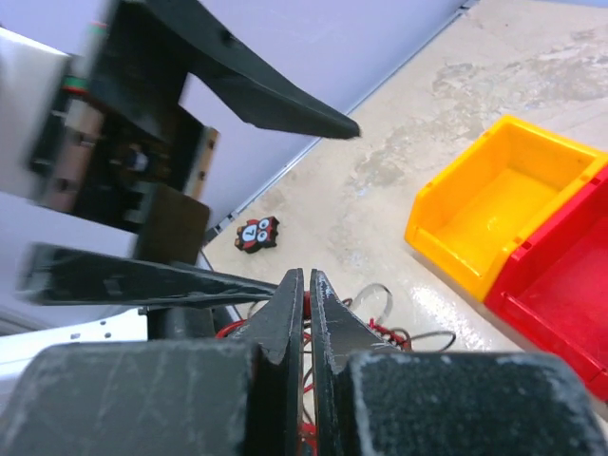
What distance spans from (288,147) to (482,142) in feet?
1.222

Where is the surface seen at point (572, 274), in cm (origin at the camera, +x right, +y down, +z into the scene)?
(26.7, 4.1, 37.8)

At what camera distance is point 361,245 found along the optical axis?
1.678 feet

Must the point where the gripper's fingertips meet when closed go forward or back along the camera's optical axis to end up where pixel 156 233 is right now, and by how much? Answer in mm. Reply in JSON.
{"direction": "forward", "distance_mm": 34}

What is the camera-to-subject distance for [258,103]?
19.2 centimetres

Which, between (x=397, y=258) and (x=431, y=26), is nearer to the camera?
(x=397, y=258)

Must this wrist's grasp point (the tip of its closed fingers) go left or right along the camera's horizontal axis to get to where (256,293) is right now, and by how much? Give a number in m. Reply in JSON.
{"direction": "left", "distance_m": 0.024}

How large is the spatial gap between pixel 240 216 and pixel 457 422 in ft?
2.089

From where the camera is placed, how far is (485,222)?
1.470 ft

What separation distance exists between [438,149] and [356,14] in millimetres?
295

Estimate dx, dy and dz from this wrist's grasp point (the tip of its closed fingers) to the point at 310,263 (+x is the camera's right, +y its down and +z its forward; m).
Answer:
(-0.001, 0.025, 0.386)

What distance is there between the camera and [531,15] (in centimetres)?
60.4

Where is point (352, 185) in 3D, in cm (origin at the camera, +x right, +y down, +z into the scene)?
(6.4, -7.4, 57.6)

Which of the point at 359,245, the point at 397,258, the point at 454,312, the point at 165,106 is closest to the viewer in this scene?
the point at 165,106

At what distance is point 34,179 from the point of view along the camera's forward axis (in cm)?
14.3

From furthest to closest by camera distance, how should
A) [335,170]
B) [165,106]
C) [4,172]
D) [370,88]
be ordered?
1. [370,88]
2. [335,170]
3. [165,106]
4. [4,172]

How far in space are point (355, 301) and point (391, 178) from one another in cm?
19.6

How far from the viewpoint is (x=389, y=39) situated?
27.66 inches

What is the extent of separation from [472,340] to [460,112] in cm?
34.5

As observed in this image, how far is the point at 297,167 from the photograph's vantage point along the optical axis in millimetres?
654

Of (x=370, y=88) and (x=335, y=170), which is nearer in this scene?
(x=335, y=170)

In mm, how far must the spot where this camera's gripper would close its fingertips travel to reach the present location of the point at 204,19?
121

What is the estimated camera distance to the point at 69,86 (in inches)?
5.55

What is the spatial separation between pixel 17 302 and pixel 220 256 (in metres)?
0.328

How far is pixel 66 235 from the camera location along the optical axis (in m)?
0.580

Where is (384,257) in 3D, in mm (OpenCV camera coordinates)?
(94, 31, 486)

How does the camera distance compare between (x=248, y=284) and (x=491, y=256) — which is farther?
(x=491, y=256)
